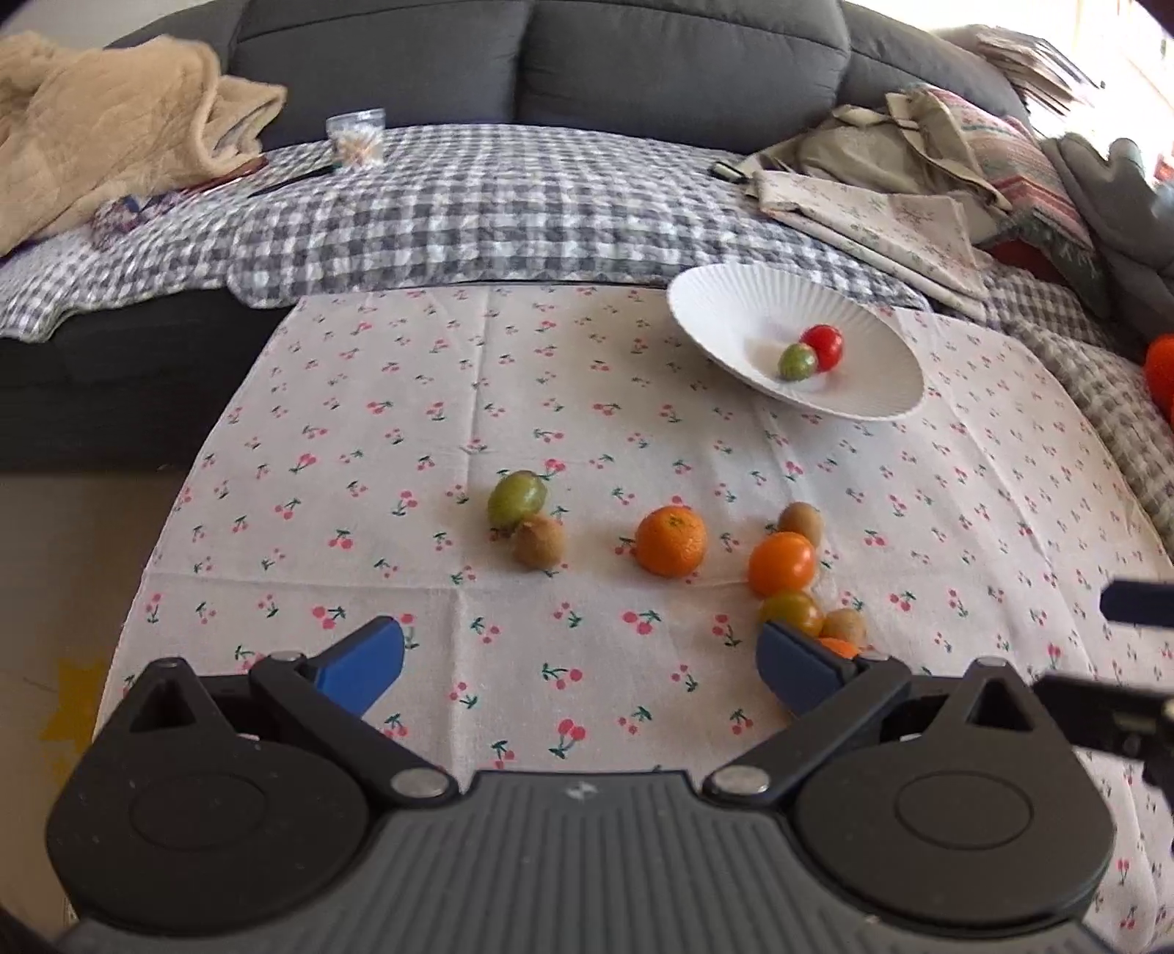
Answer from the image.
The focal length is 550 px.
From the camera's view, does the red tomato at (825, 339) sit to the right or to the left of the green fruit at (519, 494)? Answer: right
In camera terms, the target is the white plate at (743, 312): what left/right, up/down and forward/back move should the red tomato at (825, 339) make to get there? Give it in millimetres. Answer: 55 to the left, 32 up, 44 forward
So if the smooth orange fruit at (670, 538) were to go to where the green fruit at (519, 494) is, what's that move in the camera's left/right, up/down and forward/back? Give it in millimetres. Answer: 75 to the left, 21 up, 16 forward
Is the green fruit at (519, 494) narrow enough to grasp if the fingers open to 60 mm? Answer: Yep.
